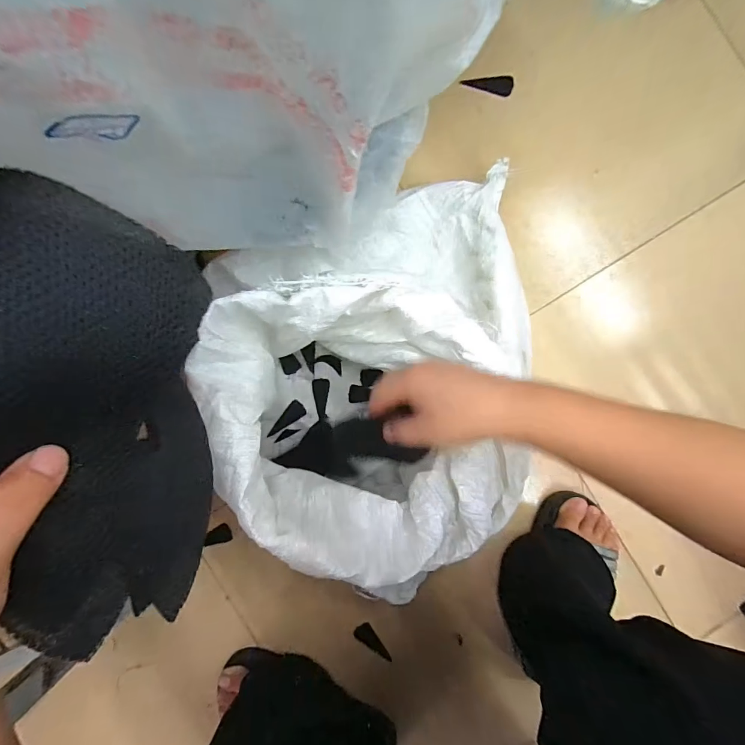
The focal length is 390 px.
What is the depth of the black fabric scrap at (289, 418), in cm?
52.6
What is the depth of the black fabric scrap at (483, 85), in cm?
53.8
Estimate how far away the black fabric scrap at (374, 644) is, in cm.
52.9
